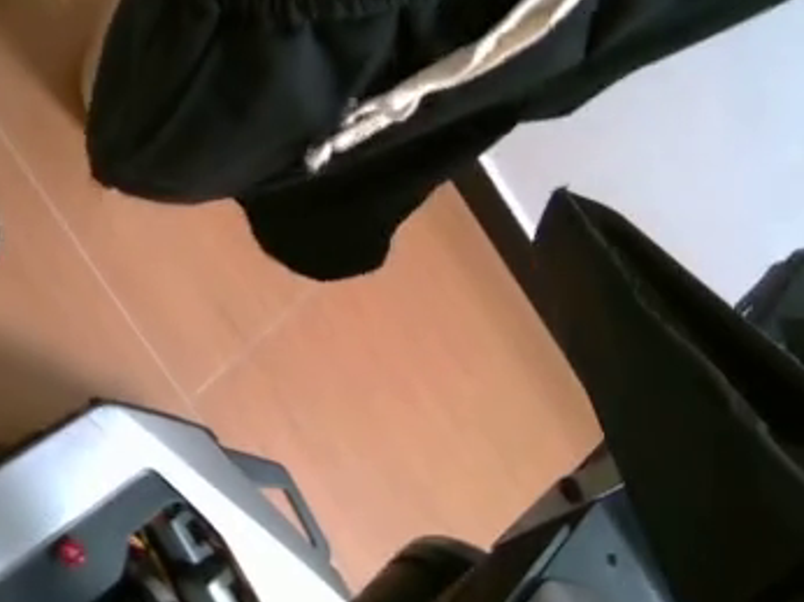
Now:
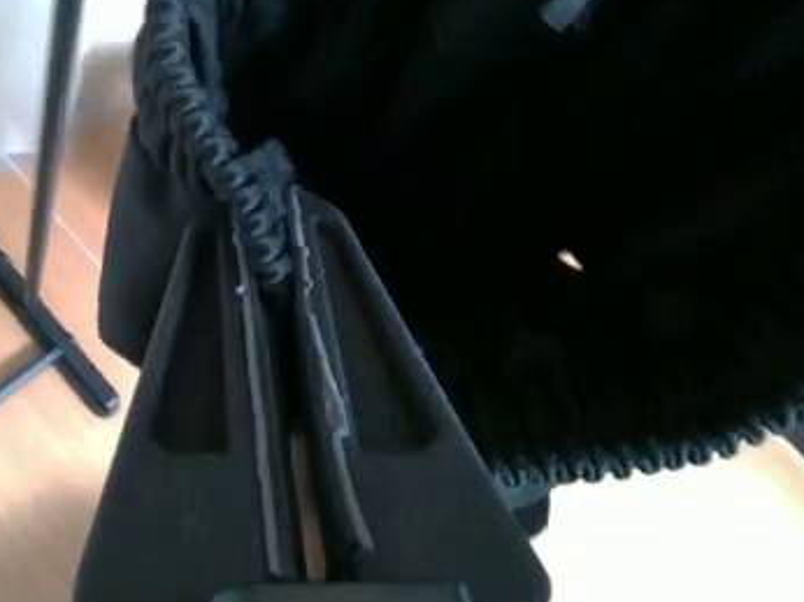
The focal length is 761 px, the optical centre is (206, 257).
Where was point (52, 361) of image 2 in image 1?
out of view
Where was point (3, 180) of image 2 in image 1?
out of view
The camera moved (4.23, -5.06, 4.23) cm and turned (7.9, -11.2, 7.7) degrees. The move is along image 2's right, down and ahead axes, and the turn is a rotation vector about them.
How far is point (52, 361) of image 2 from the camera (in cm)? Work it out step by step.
In image 1: out of view, so can't triangulate
Depth by eye ≈ 114.3 cm
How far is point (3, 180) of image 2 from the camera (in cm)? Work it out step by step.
In image 1: out of view, so can't triangulate
Depth by eye ≈ 123.7 cm
